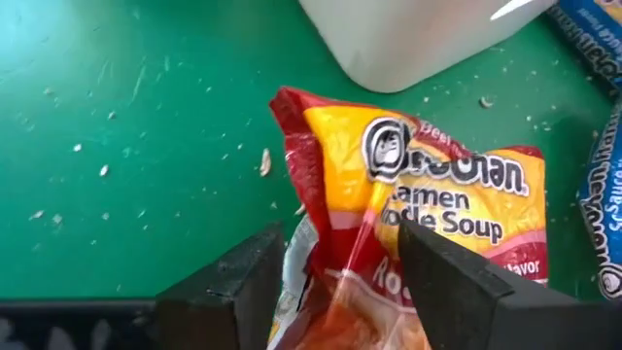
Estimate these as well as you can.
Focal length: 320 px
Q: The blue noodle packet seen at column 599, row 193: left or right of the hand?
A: right
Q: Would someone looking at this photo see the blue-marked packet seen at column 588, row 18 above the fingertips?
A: yes
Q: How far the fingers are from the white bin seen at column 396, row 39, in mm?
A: approx. 77mm
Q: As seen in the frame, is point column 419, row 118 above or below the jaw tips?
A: above
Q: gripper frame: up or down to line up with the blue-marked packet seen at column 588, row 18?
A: up
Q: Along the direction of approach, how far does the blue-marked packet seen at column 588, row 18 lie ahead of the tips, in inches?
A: approx. 3.9in
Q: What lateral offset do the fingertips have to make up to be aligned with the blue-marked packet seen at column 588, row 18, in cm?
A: 14.3cm right
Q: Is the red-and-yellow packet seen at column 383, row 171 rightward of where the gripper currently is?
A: yes
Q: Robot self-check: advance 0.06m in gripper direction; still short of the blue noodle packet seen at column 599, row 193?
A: no
